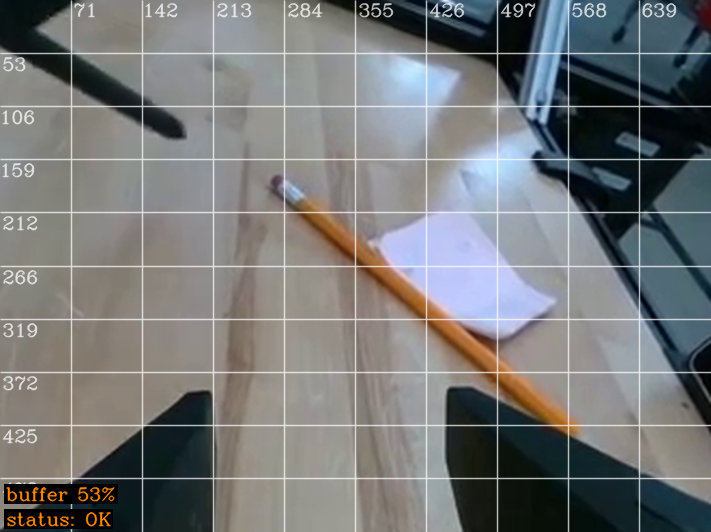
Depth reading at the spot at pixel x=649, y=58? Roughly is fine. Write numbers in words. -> Four hundred seventy centimetres.
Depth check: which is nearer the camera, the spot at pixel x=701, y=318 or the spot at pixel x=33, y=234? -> The spot at pixel x=33, y=234.
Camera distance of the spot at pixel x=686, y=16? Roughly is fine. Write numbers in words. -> Five hundred sixteen centimetres.
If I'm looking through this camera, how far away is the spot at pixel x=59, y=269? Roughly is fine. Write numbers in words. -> Twenty-four centimetres.
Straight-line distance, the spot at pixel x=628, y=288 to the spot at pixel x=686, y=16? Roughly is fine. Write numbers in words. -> Five hundred forty-seven centimetres.
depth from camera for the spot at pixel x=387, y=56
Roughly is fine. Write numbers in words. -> Fifty-six centimetres.
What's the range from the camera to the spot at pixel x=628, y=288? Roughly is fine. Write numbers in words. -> Forty-one centimetres.
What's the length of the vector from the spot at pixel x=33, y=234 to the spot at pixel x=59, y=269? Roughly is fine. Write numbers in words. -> Two centimetres.
